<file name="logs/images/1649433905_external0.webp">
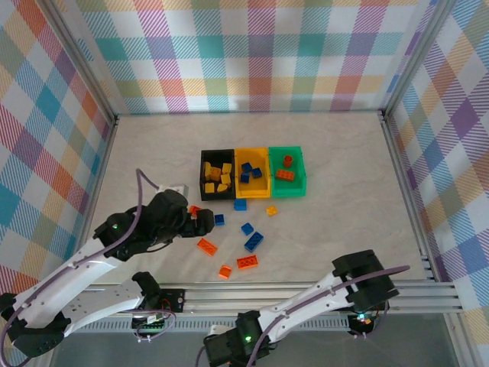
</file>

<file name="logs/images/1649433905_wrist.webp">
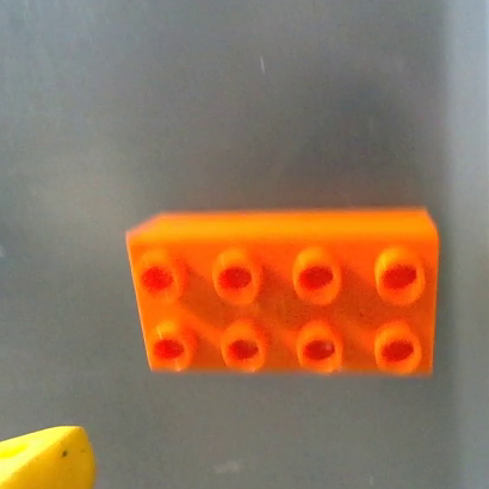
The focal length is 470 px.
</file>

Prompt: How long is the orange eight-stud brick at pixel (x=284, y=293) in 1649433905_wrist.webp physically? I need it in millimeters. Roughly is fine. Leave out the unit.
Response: 62

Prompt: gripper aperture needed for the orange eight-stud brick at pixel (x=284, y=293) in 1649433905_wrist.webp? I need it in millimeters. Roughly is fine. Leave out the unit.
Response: 36

